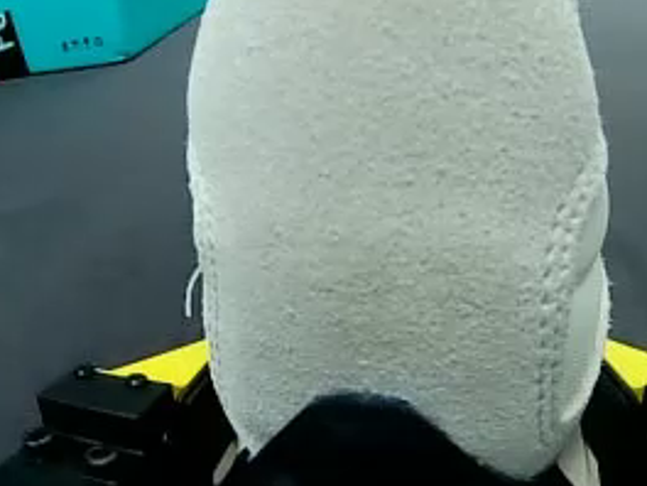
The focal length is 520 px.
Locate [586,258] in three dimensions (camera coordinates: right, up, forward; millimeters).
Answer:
(34, -3, 61)

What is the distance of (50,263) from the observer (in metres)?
0.20

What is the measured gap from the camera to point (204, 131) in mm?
65

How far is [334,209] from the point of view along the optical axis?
6.1cm

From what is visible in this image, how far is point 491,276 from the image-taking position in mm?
60

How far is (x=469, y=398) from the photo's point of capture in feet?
0.21

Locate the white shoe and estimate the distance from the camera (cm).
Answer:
[390,185], 5.9 cm

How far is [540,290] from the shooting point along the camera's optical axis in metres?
0.06

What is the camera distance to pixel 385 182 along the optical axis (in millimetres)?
59

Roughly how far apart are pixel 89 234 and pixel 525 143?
0.21m

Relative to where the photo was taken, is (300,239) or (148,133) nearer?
(300,239)

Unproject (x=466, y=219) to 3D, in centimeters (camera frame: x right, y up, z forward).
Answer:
(1.7, 0.3, 5.9)

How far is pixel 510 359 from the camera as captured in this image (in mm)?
62

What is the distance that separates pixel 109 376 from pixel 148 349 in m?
0.08

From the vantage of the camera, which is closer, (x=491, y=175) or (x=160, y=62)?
(x=491, y=175)

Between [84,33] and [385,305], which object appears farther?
[84,33]

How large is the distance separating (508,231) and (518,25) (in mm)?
24

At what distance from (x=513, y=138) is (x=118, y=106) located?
34.3 centimetres
